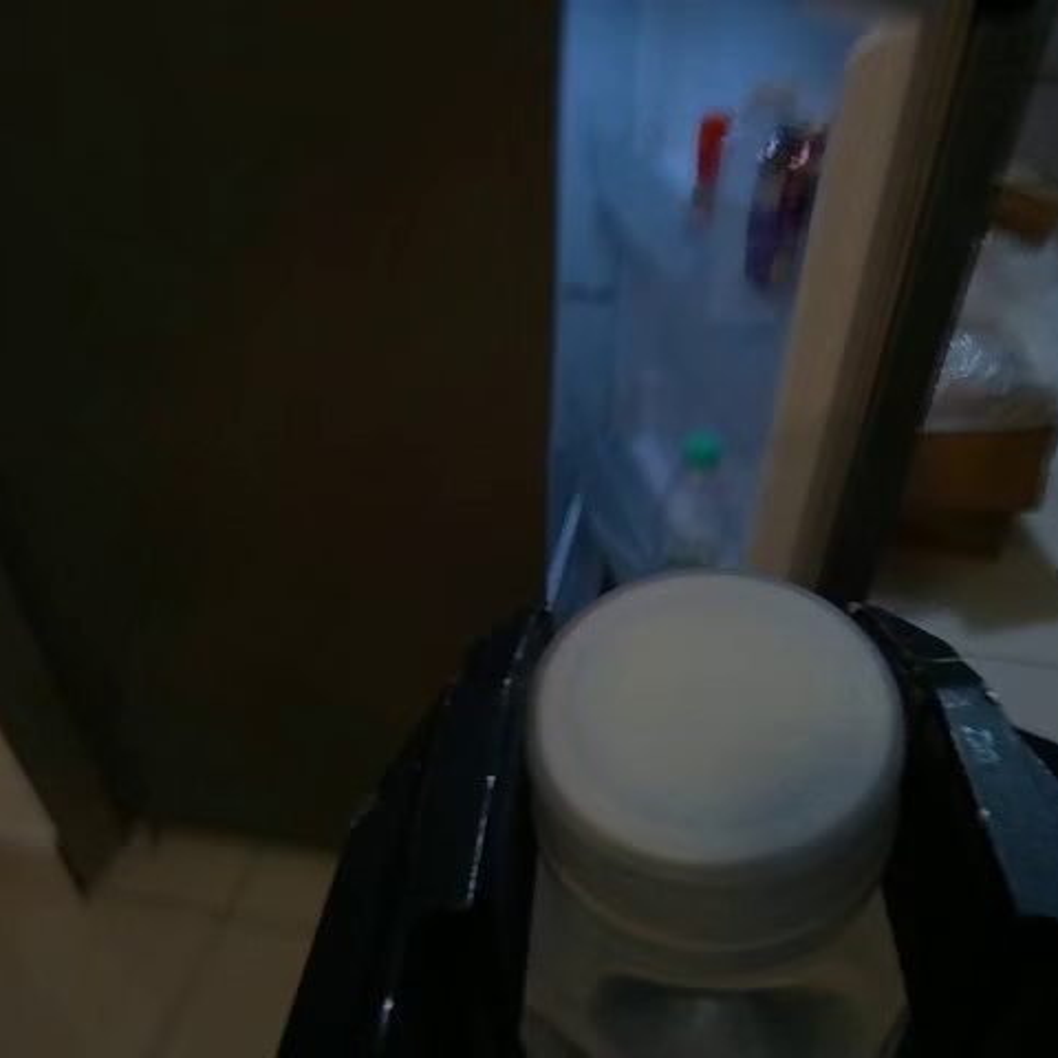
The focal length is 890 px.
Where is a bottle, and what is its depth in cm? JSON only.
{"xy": [693, 530], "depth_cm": 94.3}
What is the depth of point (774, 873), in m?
0.074
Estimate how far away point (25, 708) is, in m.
0.812
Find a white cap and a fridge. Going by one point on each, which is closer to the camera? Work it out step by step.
White cap: pixel (717, 732), depth ~ 8.1 cm
Fridge: pixel (805, 369), depth ~ 56.4 cm
Comparison: 8.1 < 56.4
Closer to the camera: white cap
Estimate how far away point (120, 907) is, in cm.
90.1
